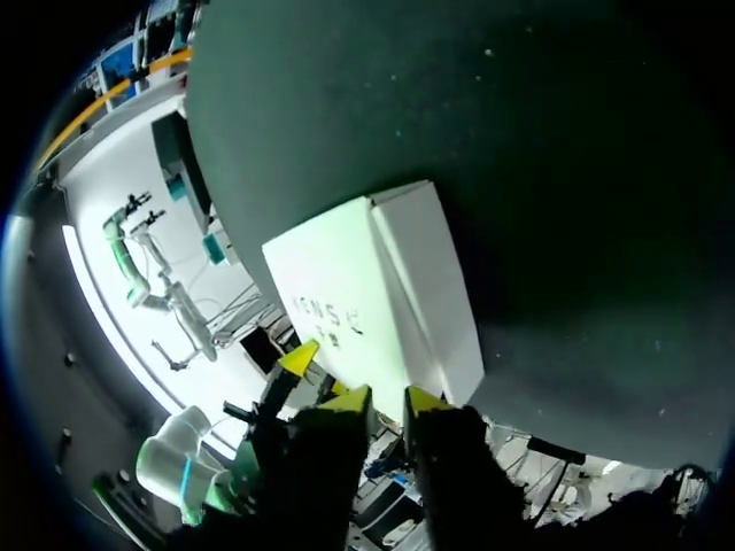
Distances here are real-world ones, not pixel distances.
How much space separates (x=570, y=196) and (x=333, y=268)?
119 mm

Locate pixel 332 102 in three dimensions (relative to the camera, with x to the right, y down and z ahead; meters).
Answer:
(-0.032, -0.117, 0.111)

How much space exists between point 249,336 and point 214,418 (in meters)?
2.121

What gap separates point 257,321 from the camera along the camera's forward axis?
1.885 meters

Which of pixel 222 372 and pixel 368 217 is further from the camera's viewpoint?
pixel 222 372

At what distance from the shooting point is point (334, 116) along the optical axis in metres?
0.117

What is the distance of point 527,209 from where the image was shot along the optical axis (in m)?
0.083

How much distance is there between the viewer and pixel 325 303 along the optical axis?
6.18 inches

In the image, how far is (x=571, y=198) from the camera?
0.066 m

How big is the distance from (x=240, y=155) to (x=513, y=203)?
32.7cm

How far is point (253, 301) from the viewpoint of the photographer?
1736 mm

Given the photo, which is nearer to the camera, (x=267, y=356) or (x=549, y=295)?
(x=549, y=295)

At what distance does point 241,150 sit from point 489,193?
0.306 metres

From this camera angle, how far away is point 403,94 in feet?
0.277

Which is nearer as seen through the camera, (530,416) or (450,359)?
(450,359)

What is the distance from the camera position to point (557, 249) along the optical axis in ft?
0.271

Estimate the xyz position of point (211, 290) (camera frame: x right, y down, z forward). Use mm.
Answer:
(-2184, -37, 2492)

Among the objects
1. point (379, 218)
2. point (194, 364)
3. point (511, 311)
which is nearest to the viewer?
point (379, 218)

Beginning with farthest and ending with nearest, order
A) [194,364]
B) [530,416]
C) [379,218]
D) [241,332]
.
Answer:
[194,364] → [241,332] → [530,416] → [379,218]

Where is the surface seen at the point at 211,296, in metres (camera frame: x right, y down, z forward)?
(-2.192, 0.036, 2.502)

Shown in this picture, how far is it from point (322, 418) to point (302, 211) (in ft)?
0.628

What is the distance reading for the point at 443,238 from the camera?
11.3 cm

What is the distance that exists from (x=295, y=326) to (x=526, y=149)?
0.261 meters
